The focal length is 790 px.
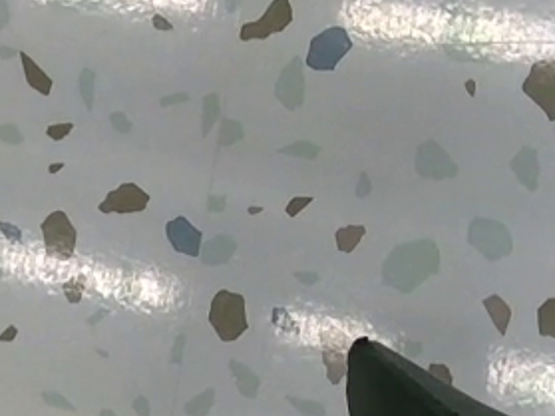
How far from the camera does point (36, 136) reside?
0.28 m

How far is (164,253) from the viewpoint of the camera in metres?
0.28

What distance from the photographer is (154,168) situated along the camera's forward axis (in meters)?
0.28

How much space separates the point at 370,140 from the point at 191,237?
71 millimetres

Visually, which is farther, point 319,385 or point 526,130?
point 319,385

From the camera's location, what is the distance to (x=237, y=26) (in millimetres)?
269

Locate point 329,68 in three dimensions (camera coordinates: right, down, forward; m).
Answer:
(0.016, -0.045, 0.266)

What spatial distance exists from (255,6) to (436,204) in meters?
0.09

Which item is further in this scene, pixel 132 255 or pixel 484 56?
pixel 132 255

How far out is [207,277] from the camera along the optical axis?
0.28 meters

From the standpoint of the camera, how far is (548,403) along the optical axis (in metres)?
0.27

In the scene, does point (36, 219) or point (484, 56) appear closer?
point (484, 56)

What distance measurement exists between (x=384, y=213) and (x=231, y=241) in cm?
5.3

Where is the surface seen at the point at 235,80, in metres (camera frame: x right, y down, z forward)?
(-0.015, -0.043, 0.271)

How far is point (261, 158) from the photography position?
0.27 metres

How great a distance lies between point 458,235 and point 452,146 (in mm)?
29

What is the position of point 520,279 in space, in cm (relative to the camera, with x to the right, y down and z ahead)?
(7.8, 2.4, 26.7)

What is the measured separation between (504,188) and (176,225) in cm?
11.0

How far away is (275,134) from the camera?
0.27 m

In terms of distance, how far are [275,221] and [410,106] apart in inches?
2.30

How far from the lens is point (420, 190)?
10.53 inches
